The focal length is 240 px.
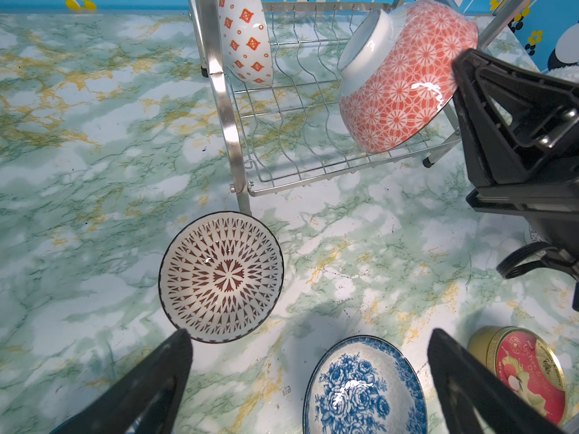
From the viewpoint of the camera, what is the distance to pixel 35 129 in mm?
322

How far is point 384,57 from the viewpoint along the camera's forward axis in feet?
0.513

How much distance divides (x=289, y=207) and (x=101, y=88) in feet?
1.009

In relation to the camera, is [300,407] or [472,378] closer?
[472,378]

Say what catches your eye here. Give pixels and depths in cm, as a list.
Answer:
- diamond bowl (246, 41): 24.8 cm
- table (59, 187): 30.4 cm
- blue bowl (364, 386): 27.4 cm
- black bowl (220, 275): 28.5 cm
- red bowl (402, 79): 15.2 cm

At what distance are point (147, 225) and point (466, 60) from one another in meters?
0.340

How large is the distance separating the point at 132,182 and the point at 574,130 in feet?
1.328

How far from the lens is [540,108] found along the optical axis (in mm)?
139

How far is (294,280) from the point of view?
30.8 cm

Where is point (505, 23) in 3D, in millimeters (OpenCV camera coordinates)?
(248, -208, 252)

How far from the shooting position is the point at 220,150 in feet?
1.143

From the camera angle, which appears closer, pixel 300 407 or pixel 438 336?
pixel 438 336

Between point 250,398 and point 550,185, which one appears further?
point 250,398

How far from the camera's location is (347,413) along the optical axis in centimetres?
26.5

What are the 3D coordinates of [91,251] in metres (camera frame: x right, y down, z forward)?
(-0.219, 0.035, 0.288)

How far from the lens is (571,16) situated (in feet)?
1.702

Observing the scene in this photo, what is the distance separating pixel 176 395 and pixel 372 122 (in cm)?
18.0

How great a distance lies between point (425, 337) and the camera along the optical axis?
0.310 metres
